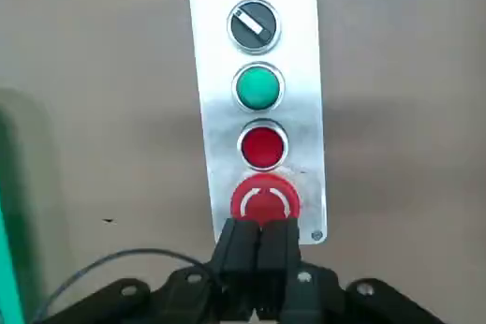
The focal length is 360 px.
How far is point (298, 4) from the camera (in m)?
0.200
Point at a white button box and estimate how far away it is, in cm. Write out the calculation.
Location: (211, 83)
Endpoints: (200, 108), (322, 100)
Size in pixels = sqrt((322 - 200)^2 + (108 - 100)^2) = 122 px
Real size ≈ 7.0 cm
Depth = focal length * real size / size in pixels = 360 * 7.0 / 122 = 20.7 cm
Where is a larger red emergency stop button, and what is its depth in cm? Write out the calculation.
Location: (263, 199)
Endpoints: (231, 198), (299, 198)
Size in pixels = 299 - 231 = 68 px
Real size ≈ 3.7 cm
Depth = focal length * real size / size in pixels = 360 * 3.7 / 68 = 19.6 cm
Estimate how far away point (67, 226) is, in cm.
29.6
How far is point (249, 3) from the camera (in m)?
0.190
